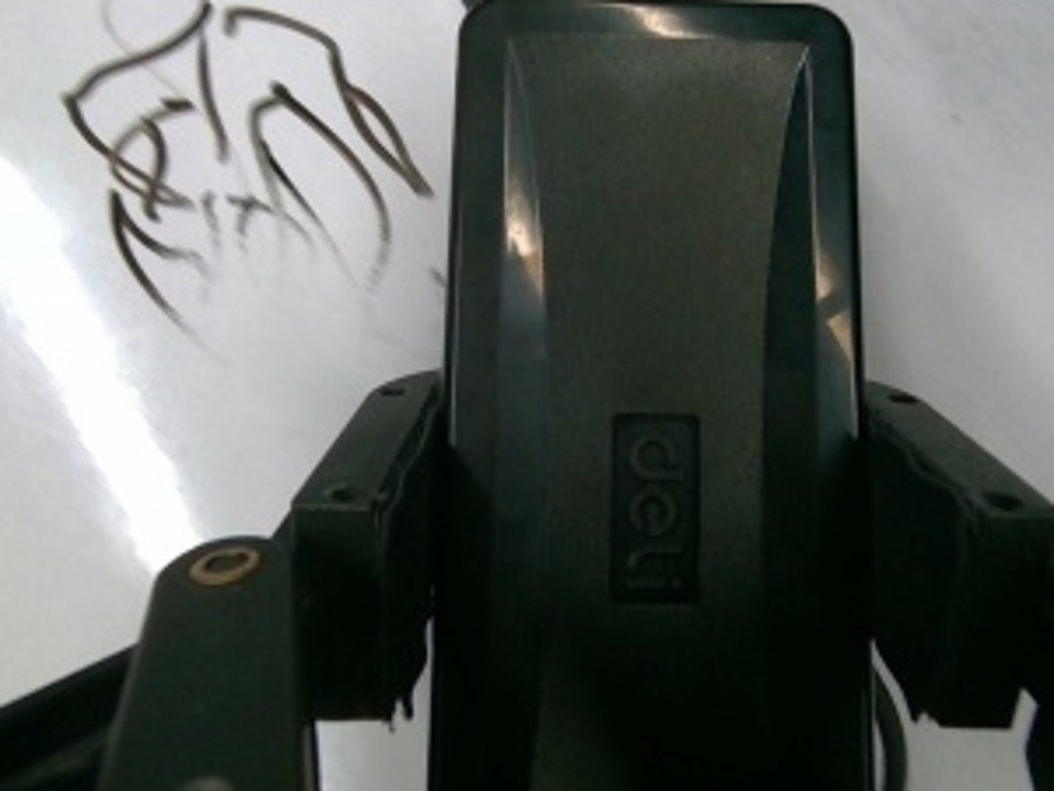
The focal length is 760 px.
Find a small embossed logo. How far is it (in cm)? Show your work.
Position in the image: (656, 439)
Opposite edges: (656, 418), (656, 600)
Apparent size = 600 − 418 = 182 px
Physical size ≈ 1.8 cm
Depth = focal length × physical size ÷ apparent size = 760 × 1.8 ÷ 182 = 7.5 cm
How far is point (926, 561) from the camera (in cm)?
6.7
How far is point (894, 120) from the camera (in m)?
0.132
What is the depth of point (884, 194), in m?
0.130
